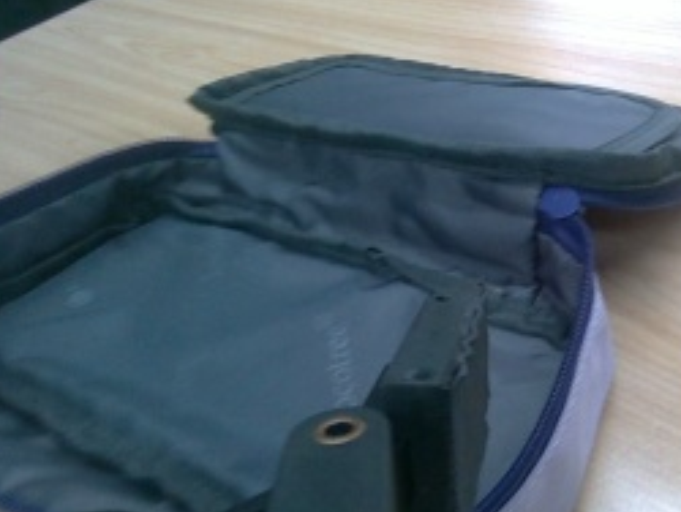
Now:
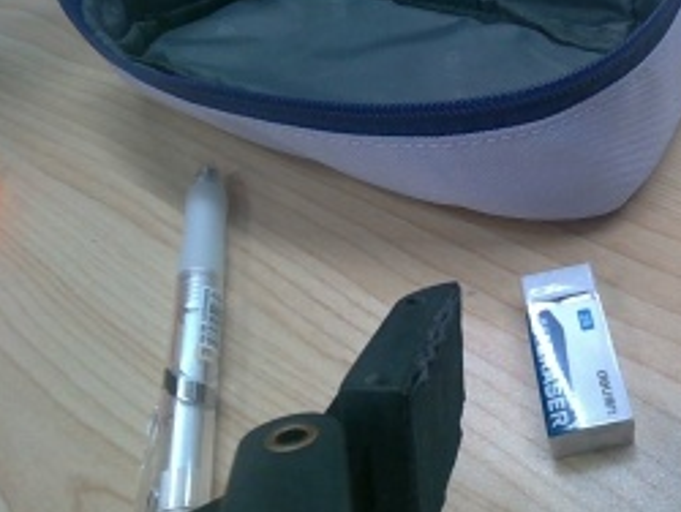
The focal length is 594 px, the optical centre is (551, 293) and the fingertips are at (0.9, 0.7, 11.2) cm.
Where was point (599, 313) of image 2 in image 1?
out of view
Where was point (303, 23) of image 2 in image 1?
[169, 283]
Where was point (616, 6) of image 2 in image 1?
[518, 270]
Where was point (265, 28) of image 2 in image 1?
[125, 292]
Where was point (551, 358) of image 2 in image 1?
out of view
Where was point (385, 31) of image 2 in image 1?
[262, 296]
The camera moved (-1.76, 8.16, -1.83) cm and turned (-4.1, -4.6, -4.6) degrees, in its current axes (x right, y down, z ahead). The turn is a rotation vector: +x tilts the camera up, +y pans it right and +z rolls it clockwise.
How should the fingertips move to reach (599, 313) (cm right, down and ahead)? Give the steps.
Match in image 1: out of view, so can't triangulate
Estimated depth ~ 13.5 cm
Right of the camera = (x - centre x) * depth / focal length = (599 - 551) * 13.5 / 594 = 1.1 cm
Down from the camera = (y - centre y) * depth / focal length = (313 - 293) * 13.5 / 594 = 0.5 cm
Offset = (right, down, depth) - fingertips = (1.1, 0.5, 13.5) - (0.9, 0.7, 11.2) = (0.2, -0.2, 2.3) cm
Between the fingers? no
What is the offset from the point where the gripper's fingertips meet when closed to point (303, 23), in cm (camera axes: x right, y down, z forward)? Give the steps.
Match in image 1: (169, 283)
Lens distortion: small
With the camera's turn undone = (169, 283) rotated by (4.1, 4.6, 4.6) degrees = (235, 214)
Disparity in y = 214 - 23 = 191 px
Pixels from centre = 214 - 293 = -79 px
Depth = (focal length * move down - pixels from centre * move ahead) / disparity = (594 * 8.16 - (-79) * (-1.83)) / 191 = (4847.04 - 144.57) / 191 = 4702.47 / 191 = 24.6 cm
Right of the camera ~ -10.4 cm
Down from the camera ~ -11.3 cm
Offset = (right, down, depth) - fingertips = (-10.4, -11.3, 24.6) - (0.9, 0.7, 11.2) = (-11.3, -12.0, 13.4) cm
Between the fingers? no
